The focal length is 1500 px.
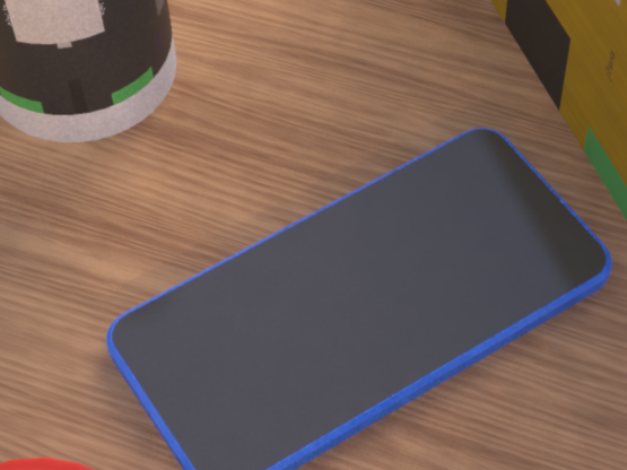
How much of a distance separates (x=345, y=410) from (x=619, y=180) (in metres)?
0.124

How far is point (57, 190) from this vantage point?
0.517m

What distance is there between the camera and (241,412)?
456 mm

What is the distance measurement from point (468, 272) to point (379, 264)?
2.9cm

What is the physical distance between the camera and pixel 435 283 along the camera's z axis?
48.1 cm

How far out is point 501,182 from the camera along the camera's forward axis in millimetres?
503

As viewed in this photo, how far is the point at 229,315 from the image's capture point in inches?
18.76

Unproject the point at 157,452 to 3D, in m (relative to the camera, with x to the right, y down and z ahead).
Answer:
(-0.048, 0.066, 0.459)

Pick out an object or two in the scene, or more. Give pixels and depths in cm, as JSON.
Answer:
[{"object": "phone", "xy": [354, 312], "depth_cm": 47.6}]

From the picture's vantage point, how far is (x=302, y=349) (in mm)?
468

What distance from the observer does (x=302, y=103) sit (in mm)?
536

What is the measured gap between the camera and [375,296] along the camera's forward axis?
479 millimetres

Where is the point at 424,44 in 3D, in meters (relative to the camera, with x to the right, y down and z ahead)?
(0.041, -0.070, 0.550)

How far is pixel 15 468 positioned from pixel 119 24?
16.5cm
